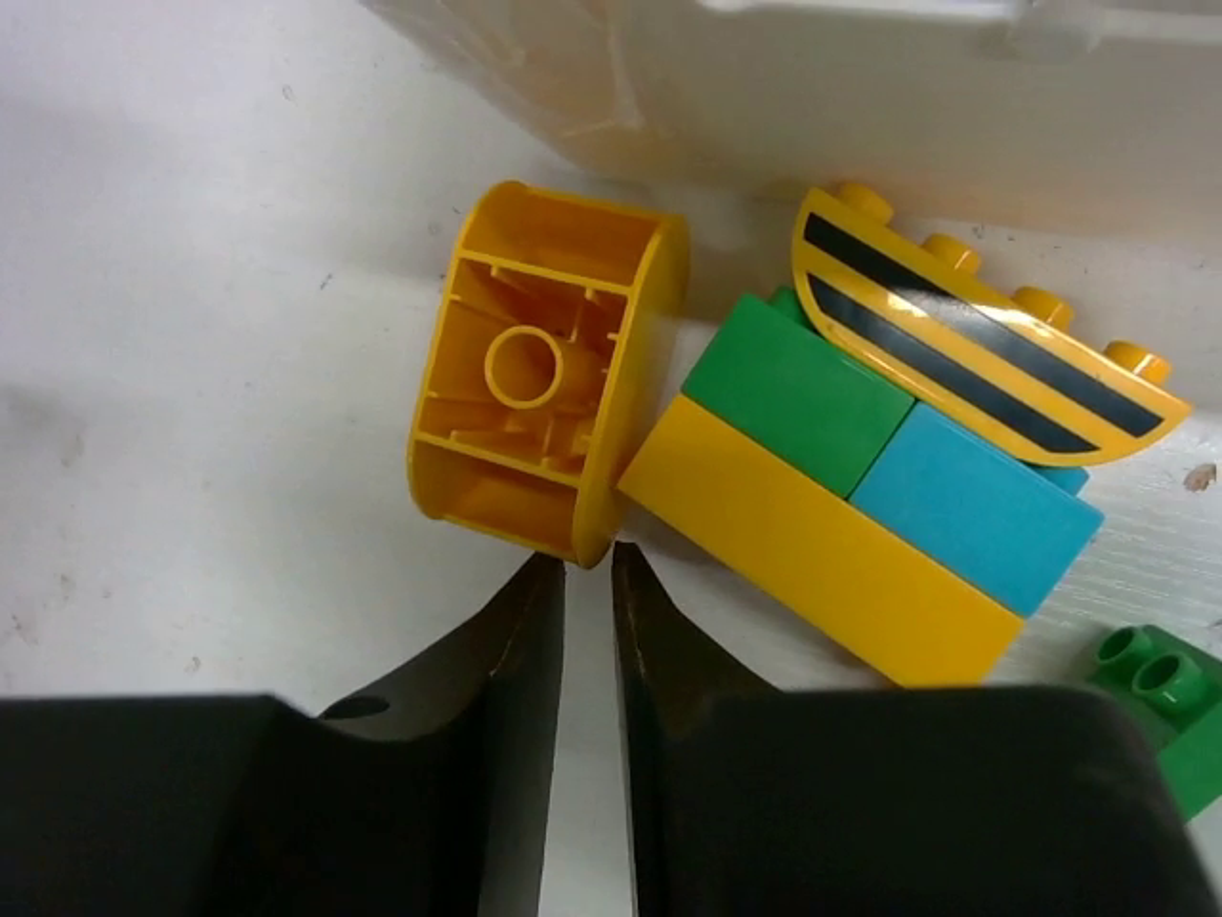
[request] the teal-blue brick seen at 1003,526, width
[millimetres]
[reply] 19 millimeters
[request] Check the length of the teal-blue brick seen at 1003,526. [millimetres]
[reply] 31 millimeters
